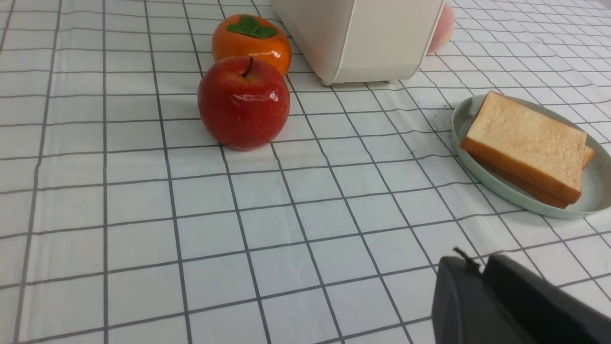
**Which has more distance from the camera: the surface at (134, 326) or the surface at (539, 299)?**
surface at (134, 326)

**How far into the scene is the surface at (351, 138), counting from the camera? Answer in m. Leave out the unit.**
0.447

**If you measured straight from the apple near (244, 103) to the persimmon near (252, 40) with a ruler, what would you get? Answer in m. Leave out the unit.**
0.105

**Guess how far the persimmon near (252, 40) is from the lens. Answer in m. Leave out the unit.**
0.428

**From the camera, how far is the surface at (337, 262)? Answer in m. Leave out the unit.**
0.333

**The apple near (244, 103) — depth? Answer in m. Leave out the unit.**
0.354

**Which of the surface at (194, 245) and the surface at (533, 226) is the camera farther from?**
surface at (533, 226)

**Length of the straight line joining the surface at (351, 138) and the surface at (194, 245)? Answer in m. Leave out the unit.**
0.204

